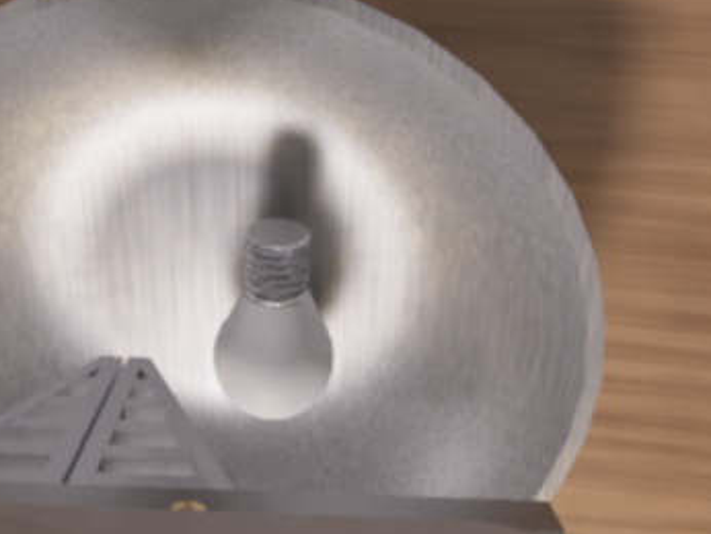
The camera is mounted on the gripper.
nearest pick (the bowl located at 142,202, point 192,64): Point 192,64.
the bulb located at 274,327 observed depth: 155 millimetres.
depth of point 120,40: 134 millimetres.
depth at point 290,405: 160 millimetres.
